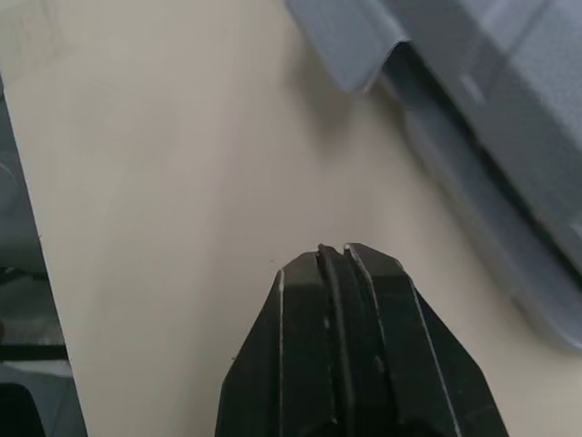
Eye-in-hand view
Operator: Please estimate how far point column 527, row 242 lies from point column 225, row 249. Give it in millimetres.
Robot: 75 mm
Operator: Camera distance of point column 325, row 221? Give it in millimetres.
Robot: 127 mm
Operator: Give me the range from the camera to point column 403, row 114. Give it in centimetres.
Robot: 13.3 cm
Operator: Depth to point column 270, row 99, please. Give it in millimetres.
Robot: 146 mm
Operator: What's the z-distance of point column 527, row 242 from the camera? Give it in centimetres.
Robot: 10.1 cm
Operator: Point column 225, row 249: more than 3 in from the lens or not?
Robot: yes
